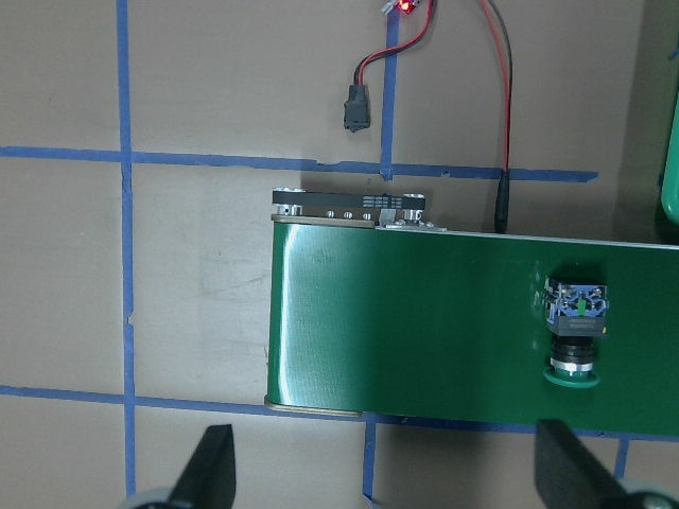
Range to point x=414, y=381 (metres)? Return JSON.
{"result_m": 0.390}

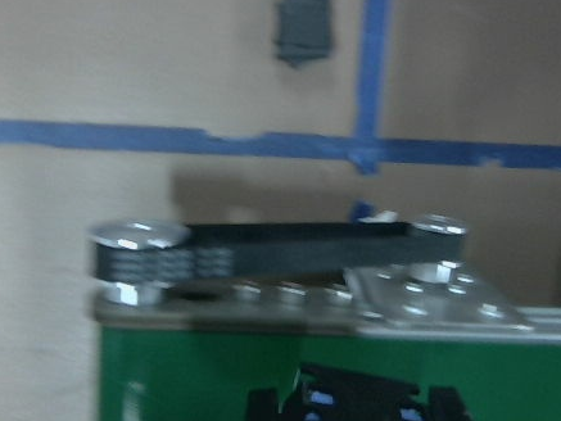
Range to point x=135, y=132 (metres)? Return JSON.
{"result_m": 0.232}

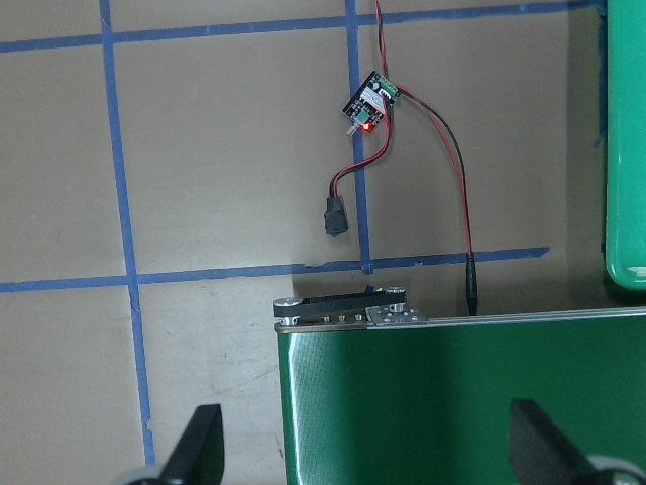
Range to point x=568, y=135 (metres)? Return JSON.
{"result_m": 0.462}

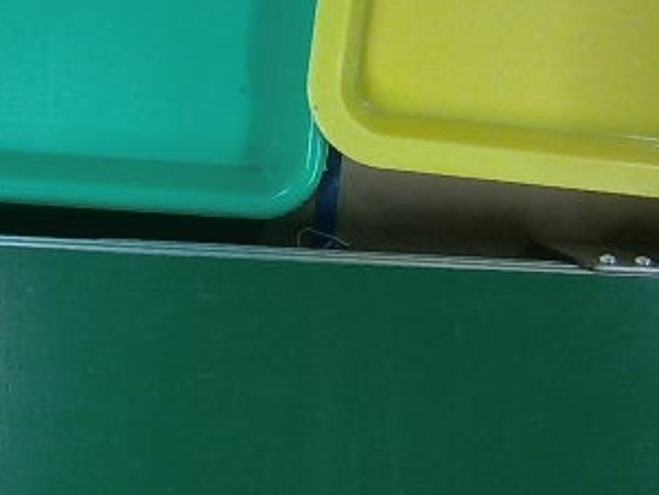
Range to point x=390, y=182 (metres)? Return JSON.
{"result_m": 0.482}

